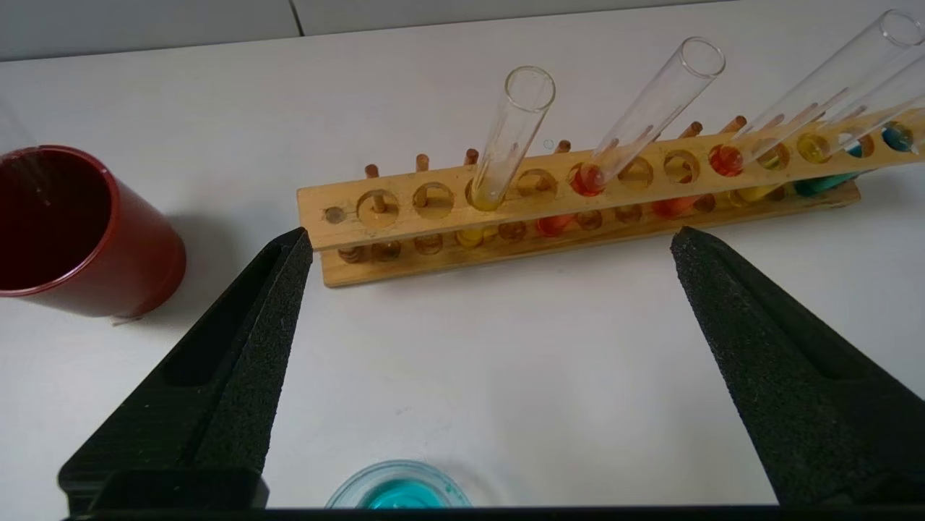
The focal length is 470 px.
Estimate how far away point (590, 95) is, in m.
0.40
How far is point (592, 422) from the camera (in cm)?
31.2
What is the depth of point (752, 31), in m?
0.43
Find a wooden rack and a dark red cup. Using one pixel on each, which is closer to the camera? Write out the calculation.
Wooden rack: pixel (405, 250), depth ≈ 33.1 cm
Dark red cup: pixel (64, 231), depth ≈ 28.6 cm
Depths: 28.6 < 33.1
Closer: dark red cup
